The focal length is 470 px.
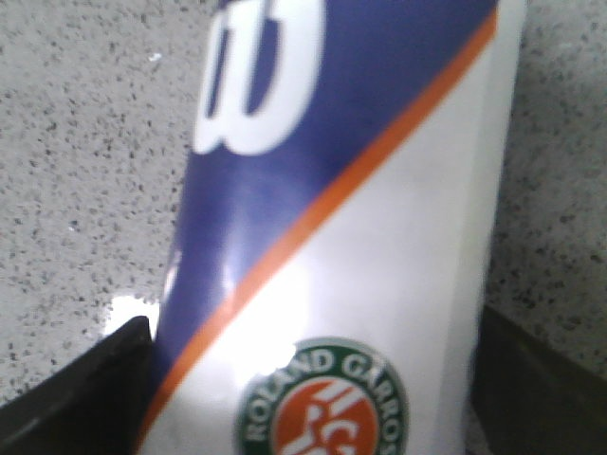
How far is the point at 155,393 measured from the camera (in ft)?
0.28

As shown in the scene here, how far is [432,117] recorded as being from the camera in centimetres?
8.1

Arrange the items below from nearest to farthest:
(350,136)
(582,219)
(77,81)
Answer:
(350,136) < (582,219) < (77,81)

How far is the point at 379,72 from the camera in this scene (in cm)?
7.9

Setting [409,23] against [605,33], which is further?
[605,33]

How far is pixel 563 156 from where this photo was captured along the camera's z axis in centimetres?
14.7

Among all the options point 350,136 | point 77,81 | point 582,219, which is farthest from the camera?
point 77,81

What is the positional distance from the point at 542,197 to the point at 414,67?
8.9 cm

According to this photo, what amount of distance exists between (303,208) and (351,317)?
20mm

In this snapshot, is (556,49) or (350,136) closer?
(350,136)

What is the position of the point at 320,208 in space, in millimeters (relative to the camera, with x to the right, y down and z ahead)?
(3, -1, 79)

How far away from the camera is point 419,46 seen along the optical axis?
80mm

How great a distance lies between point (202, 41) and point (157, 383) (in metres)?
0.12

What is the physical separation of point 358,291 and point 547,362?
3.8 cm

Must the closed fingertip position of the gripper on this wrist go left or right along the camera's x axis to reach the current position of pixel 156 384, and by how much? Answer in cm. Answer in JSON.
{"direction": "left", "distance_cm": 2.9}

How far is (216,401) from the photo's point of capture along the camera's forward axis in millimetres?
79

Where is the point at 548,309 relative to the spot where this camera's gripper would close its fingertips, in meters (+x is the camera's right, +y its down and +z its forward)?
(0.073, -0.004, 0.027)

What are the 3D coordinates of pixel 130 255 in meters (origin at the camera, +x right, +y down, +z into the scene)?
(-0.058, 0.013, 0.161)

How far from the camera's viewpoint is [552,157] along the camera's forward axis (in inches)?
5.81

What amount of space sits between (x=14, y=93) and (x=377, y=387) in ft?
0.55

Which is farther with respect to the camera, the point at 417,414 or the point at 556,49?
the point at 556,49

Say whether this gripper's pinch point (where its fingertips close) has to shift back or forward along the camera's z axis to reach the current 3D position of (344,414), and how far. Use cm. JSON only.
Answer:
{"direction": "back", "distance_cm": 3.9}

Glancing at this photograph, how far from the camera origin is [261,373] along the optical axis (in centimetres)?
7.8

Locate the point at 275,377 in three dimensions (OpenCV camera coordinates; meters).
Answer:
(-0.004, 0.027, 0.078)

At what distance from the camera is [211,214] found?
0.08 metres

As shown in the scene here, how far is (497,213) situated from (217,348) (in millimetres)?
105

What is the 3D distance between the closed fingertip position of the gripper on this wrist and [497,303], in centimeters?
6.5
